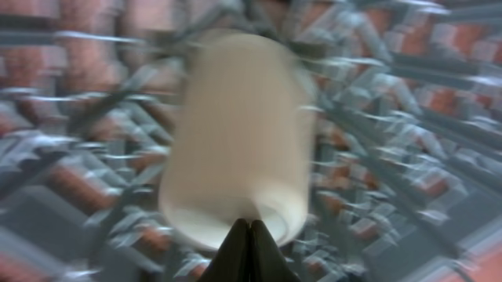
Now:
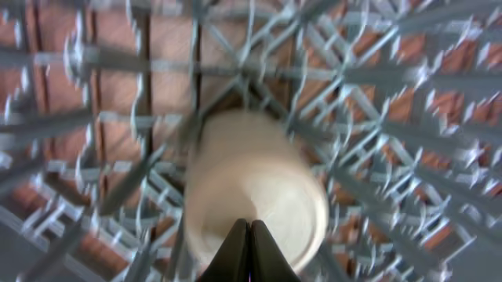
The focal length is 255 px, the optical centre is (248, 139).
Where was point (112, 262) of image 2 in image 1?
[91, 197]
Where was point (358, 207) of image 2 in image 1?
[350, 151]
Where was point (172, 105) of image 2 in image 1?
[151, 24]
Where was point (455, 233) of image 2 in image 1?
[443, 183]
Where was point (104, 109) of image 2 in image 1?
[70, 24]
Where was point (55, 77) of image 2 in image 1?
out of view
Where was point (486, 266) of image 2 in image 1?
[468, 214]
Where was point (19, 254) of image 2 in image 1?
out of view
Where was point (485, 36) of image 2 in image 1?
out of view
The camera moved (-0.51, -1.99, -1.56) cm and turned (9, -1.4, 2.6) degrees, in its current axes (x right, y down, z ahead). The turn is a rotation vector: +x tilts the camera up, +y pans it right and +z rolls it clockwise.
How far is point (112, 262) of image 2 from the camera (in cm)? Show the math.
Same point in image 1: (91, 197)
Lens distortion: small
Without the rotation = (91, 197) rotated by (-9, 1.4, -2.6) degrees = (95, 247)
Parallax in x = 95 − 112 = -17 px
Pixels from centre = 95 − 248 = -153 px
Depth = (focal length × move right − pixels from centre × move ahead) / parallax = (255 × (-0.51) − (-153) × (-1.56)) / (-17) = (-130.05 − 238.68) / (-17) = -368.73 / (-17) = 21.7 cm
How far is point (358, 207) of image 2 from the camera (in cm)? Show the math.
Same point in image 1: (350, 151)
Lens distortion: small
Without the rotation = (350, 151) rotated by (-9, 1.4, -2.6) degrees = (361, 187)
Parallax in y = 187 − 207 = -20 px
Pixels from centre = 187 − 139 = 48 px
Depth = (focal length × move down − pixels from centre × move ahead) / parallax = (255 × (-1.99) − 48 × (-1.56)) / (-20) = (-507.45 − (-74.88)) / (-20) = -432.57 / (-20) = 21.6 cm
